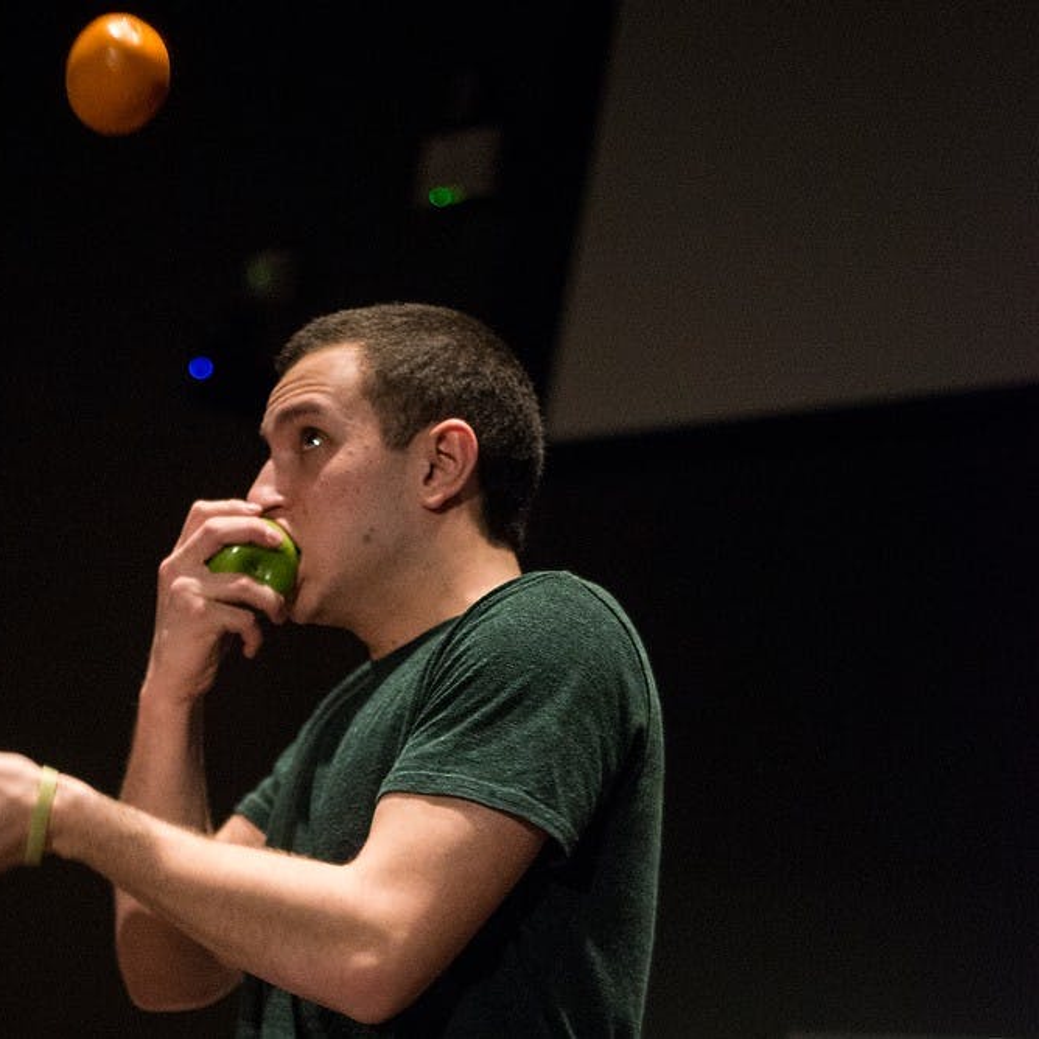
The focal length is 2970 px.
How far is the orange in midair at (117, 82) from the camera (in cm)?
414.8
